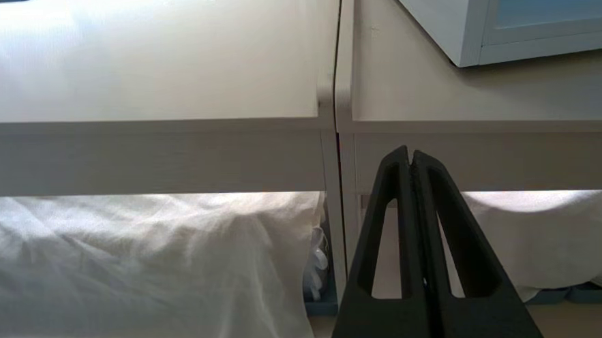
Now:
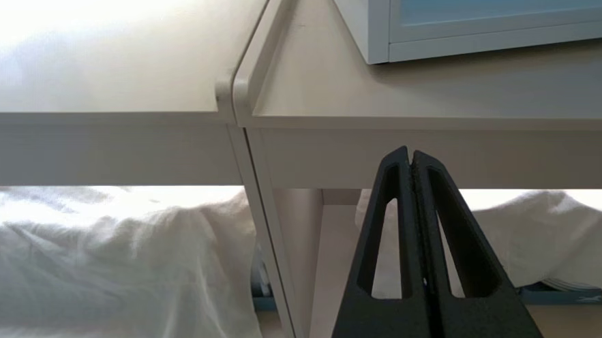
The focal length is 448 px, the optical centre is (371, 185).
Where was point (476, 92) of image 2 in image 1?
[568, 94]
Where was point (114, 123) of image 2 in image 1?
[209, 130]
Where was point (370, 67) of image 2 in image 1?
[458, 70]
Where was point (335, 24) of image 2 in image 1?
[407, 27]
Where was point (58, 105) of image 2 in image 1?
[151, 113]
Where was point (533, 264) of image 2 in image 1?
[587, 263]
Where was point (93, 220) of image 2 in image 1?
[146, 228]
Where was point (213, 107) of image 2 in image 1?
[314, 112]
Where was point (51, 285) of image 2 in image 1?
[102, 294]
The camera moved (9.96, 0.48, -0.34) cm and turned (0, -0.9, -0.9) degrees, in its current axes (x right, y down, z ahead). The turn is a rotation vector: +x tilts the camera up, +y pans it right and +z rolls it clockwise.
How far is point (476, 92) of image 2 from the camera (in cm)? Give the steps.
In image 1: (568, 94)
Lens distortion: small
Corrected for the turn = (568, 94) rotated by (0, 0.9, 0.9) degrees = (578, 97)
Parallax in x = 578 - 476 = 102 px
Pixels from centre = 578 - 371 = 207 px
Depth = (focal length * move right - pixels from centre * move ahead) / parallax = (448 * 9.96 - 207 * (-0.34)) / 102 = (4462.08 - (-70.38)) / 102 = 4532.46 / 102 = 44.4 cm
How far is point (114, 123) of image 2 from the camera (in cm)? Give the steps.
In image 1: (209, 130)
Lens distortion: small
Corrected for the turn = (209, 130) rotated by (0, 0.9, 0.9) degrees = (218, 128)
Parallax in x = 218 - 114 = 104 px
Pixels from centre = 218 - 371 = -153 px
Depth = (focal length * move right - pixels from centre * move ahead) / parallax = (448 * 9.96 - (-153) * (-0.34)) / 104 = (4462.08 - 52.02) / 104 = 4410.06 / 104 = 42.4 cm
